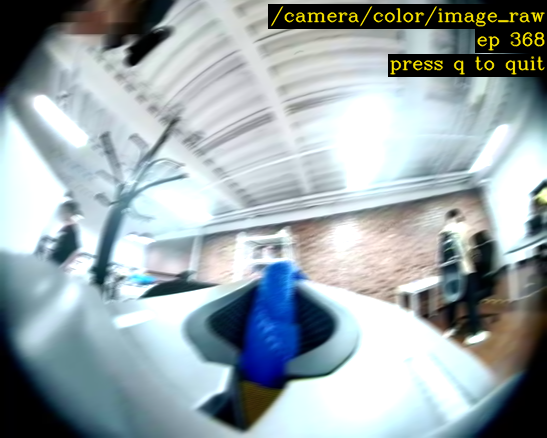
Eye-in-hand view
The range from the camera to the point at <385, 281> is 1.78 m.
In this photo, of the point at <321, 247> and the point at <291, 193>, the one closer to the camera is the point at <321, 247>.
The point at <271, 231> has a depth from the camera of 3.09 m.
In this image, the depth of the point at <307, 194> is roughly 2.56 m.
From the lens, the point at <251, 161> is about 2.14 m away.
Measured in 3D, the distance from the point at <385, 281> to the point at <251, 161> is 3.24 m.
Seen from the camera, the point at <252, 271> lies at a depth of 2.77 m.
